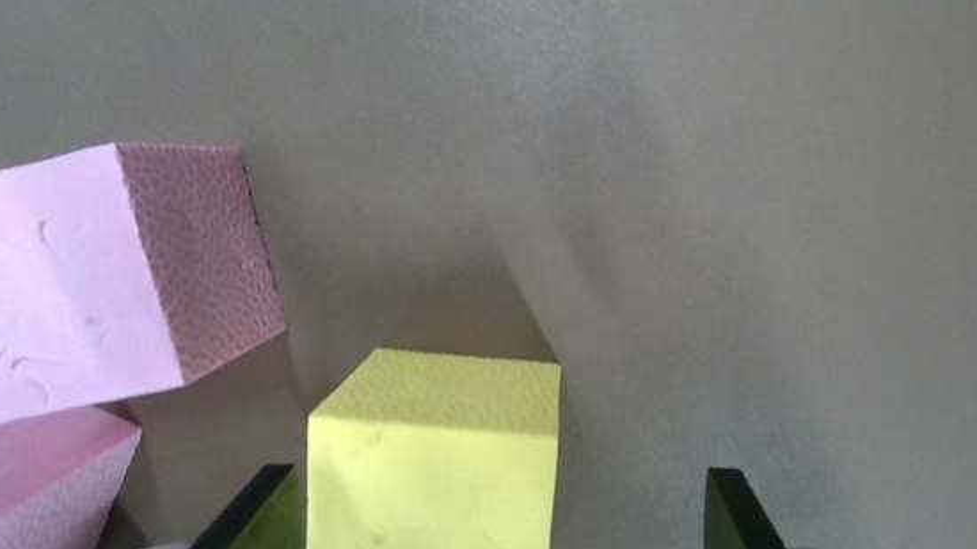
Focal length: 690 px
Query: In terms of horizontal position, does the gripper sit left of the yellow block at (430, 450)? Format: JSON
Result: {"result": false}
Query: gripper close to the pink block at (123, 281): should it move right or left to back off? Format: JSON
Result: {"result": "right"}
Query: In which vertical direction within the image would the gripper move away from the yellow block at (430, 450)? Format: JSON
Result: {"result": "down"}
